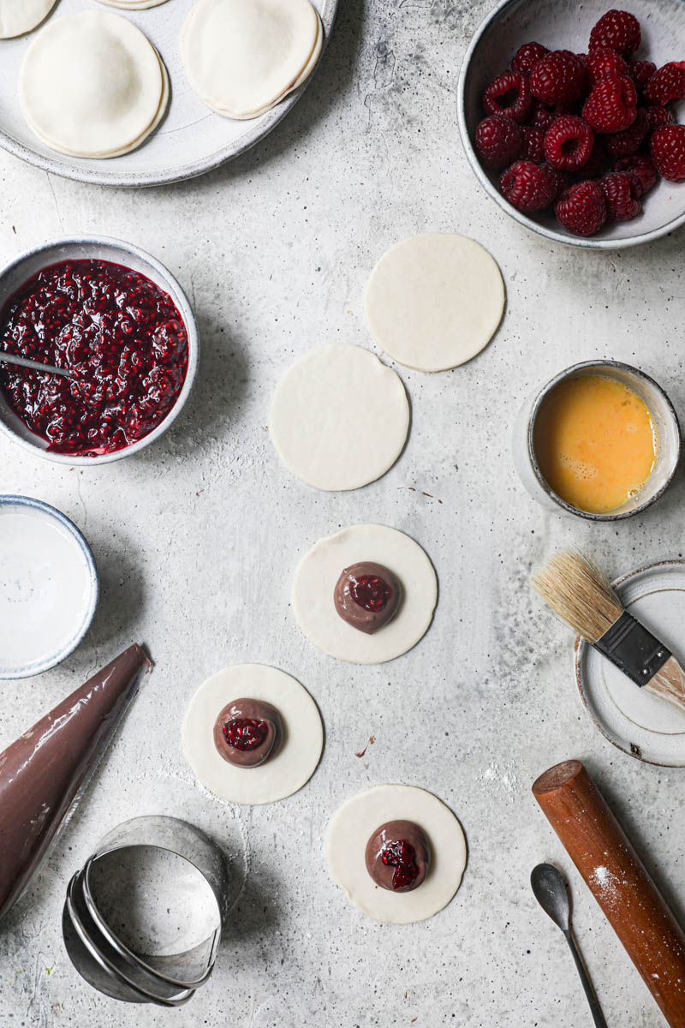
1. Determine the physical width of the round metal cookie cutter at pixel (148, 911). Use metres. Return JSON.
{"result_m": 0.076}
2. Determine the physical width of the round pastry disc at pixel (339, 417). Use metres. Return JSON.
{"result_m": 0.069}
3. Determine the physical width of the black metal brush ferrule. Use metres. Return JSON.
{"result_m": 0.023}
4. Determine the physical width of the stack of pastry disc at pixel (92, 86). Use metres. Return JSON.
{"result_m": 0.071}
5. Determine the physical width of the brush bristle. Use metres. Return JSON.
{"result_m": 0.029}
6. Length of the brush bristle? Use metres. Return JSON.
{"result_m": 0.043}
